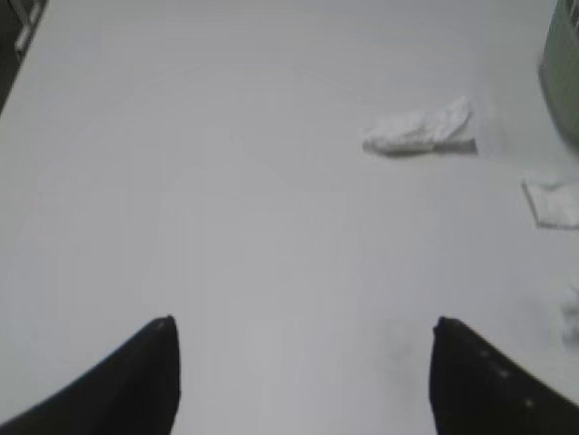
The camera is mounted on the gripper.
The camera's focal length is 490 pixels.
Question: In the wrist camera image, what side-to-side and up-down translation aligns the tool tip with the basket at (577, 55) (cm)?
Answer: 22.1 cm right, then 6.2 cm up.

Question: Question for the scene: gripper goes 41 cm ahead in its facing direction — is the basket at (577, 55) still beyond it?
Answer: No.

